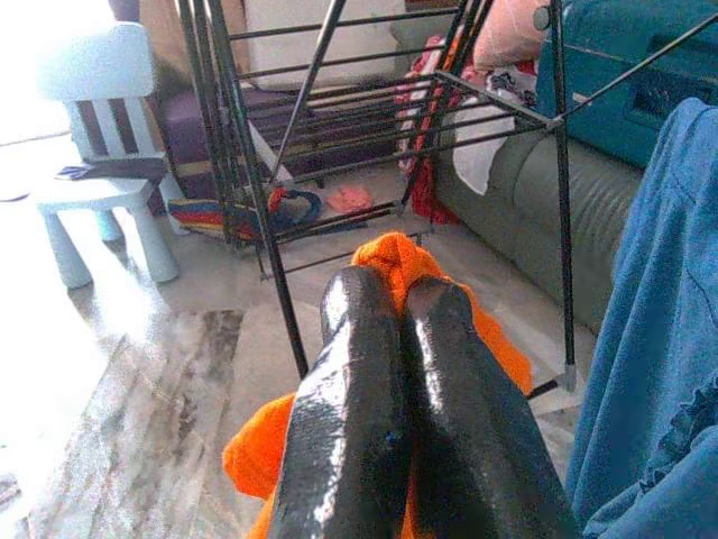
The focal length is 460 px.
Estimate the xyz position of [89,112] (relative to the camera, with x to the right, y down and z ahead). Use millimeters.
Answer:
(-706, -400, 1176)

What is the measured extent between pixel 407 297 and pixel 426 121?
114.1 centimetres

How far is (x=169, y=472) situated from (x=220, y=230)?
24.24 inches

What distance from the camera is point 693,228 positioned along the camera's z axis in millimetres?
232

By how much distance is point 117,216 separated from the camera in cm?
136.7

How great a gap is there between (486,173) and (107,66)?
3.136ft

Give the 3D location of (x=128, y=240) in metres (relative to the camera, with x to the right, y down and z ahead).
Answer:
(-0.705, -0.079, 1.374)

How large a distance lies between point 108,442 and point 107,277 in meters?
0.53

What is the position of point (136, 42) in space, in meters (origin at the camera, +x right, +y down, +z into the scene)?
(-0.538, -0.539, 1.084)

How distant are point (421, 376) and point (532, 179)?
0.98 m

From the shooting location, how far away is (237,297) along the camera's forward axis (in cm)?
116.9

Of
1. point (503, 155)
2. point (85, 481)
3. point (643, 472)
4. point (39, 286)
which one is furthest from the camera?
point (39, 286)

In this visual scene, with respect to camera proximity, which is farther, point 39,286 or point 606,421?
point 39,286

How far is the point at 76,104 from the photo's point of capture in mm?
1161

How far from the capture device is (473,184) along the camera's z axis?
108.7 centimetres

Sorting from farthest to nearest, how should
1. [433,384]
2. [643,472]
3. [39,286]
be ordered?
[39,286] > [643,472] > [433,384]

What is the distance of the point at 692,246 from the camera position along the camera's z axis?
0.23 metres

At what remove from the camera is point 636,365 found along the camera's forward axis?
27.3 centimetres

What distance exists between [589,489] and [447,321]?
12.03 inches

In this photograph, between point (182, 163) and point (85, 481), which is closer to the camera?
point (85, 481)

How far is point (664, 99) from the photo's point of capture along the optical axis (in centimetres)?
72.4

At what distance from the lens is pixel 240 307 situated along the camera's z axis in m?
1.14

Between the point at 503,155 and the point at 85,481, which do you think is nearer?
the point at 85,481
